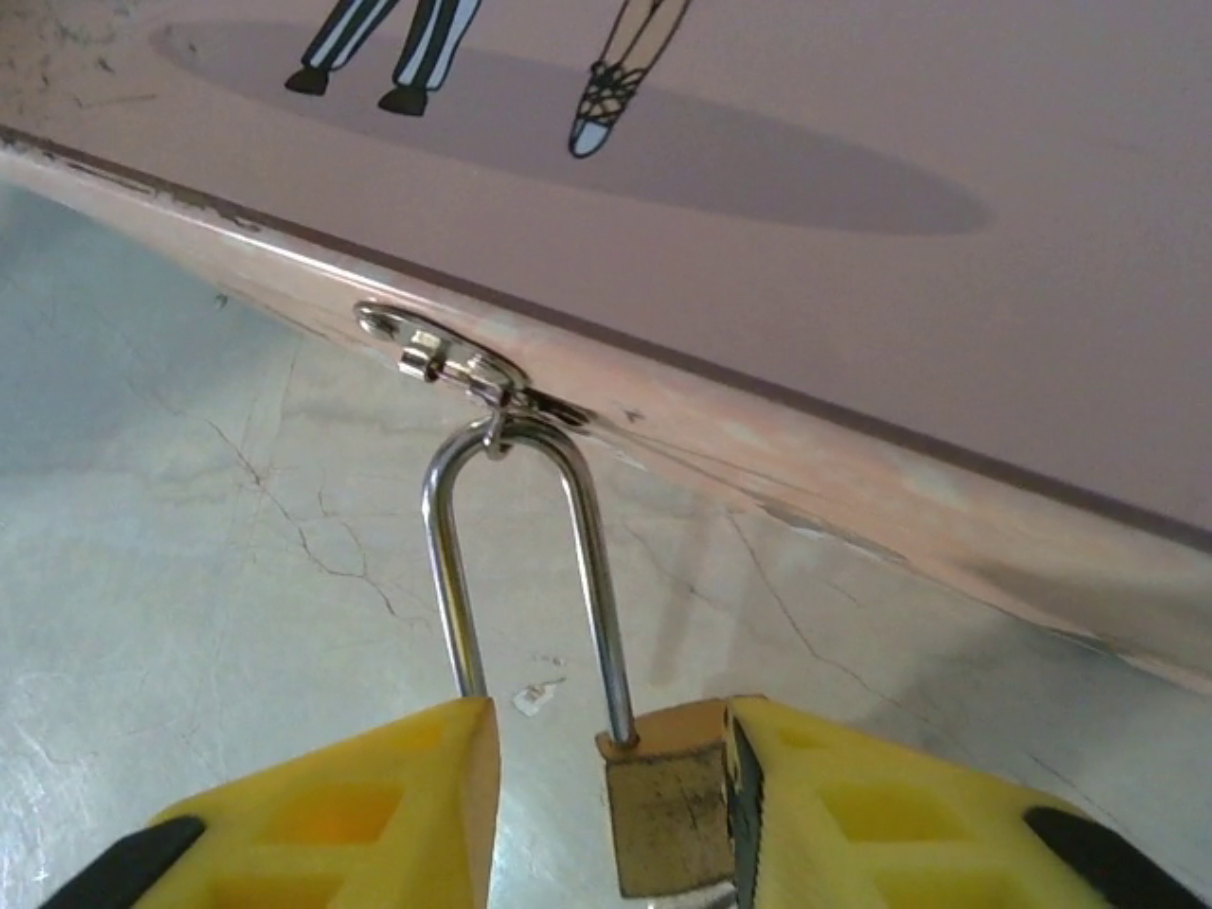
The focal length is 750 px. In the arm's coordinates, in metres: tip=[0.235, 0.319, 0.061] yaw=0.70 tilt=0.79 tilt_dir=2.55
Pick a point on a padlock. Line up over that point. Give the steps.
Padlock: pixel (667, 824)
Going straight down, the gripper lands at: (650, 726)
Offset right in the image ≈ 0.001 m
Offset up in the image ≈ -0.015 m
Image right, in the arm's axes = (cos(yaw), sin(yaw)) = (cos(0.70), sin(0.70)) = (0.765, 0.644)
Image up, in the arm's axes = (-sin(yaw), cos(yaw)) = (-0.644, 0.765)
Move = offset right × image right + offset up × image up = 0.001 × (0.765, 0.644) + (-0.015) × (-0.644, 0.765) = (0.010, -0.011) m
Goal = tip + move = (0.235, 0.319) + (0.010, -0.011) = (0.245, 0.308) m
Distance to move = √(0.010² + (-0.011)²) = 0.015 m
Lined up to begin with (within 0.02 m)? 0.015 < 0.02, so yes
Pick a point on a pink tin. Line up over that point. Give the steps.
Pink tin: pixel (796, 114)
Going straight down, the gripper lands at: (650, 726)
Offset right in the image ≈ 0.028 m
Offset up in the image ≈ 0.055 m
Image right, in the arm's axes = (cos(yaw), sin(yaw)) = (cos(0.70), sin(0.70)) = (0.765, 0.644)
Image up, in the arm's axes = (-sin(yaw), cos(yaw)) = (-0.644, 0.765)
Move = offset right × image right + offset up × image up = 0.028 × (0.765, 0.644) + 0.055 × (-0.644, 0.765) = (-0.014, 0.060) m
Goal = tip + move = (0.235, 0.319) + (-0.014, 0.060) = (0.221, 0.379) m
Distance to move = √((-0.014)² + 0.060²) = 0.062 m
Lined up to begin with (within 0.02 m)? 0.062 ≥ 0.02, so no
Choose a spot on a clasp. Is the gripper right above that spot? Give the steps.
Clasp: pixel (440, 353)
Going straight down, the gripper lands at: (650, 726)
Offset right in the image ≈ -0.013 m
Offset up in the image ≈ 0.042 m
Image right, in the arm's axes = (cos(yaw), sin(yaw)) = (cos(0.70), sin(0.70)) = (0.765, 0.644)
Image up, in the arm's axes = (-sin(yaw), cos(yaw)) = (-0.644, 0.765)
Move = offset right × image right + offset up × image up = -0.013 × (0.765, 0.644) + 0.042 × (-0.644, 0.765) = (-0.037, 0.024) m
Goal = tip + move = (0.235, 0.319) + (-0.037, 0.024) = (0.198, 0.343) m
Distance to move = √((-0.037)² + 0.024²) = 0.044 m
Lined up (within 0.02 m)? 0.044 ≥ 0.02, so no
